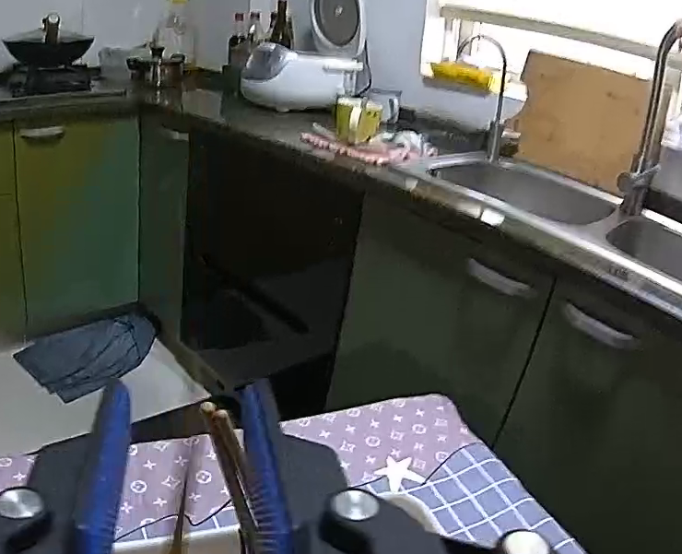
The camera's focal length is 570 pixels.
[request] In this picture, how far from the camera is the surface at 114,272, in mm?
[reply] 1752 millimeters
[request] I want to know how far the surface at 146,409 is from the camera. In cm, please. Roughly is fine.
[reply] 153 centimeters
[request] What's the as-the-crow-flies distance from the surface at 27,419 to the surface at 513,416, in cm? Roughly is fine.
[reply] 123 centimeters
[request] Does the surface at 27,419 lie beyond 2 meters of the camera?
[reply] no
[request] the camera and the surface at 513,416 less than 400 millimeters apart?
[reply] no
